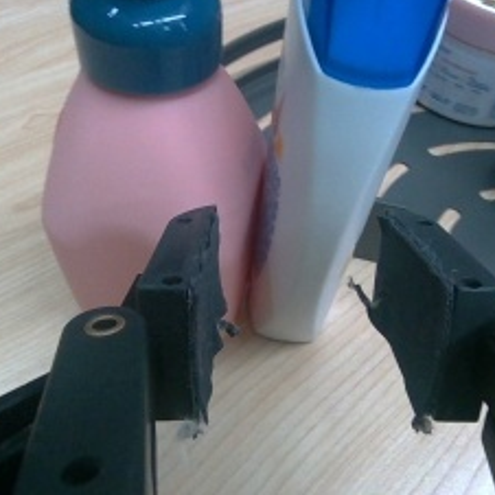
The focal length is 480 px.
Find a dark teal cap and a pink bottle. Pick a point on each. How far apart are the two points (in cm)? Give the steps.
Dark teal cap: pixel (145, 12), depth ~ 11.3 cm
Pink bottle: pixel (160, 145), depth ~ 13.2 cm
Gap across the image ~ 2.9 cm
Depth gap = 13.2 - 11.3 = 1.9 cm
Distance = sqrt(gap across the image**2 + depth gap**2) = sqrt(2.9**2 + 1.9**2) = 3.5 cm
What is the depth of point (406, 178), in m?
0.27
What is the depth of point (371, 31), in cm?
9.4
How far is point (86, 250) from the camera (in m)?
0.15
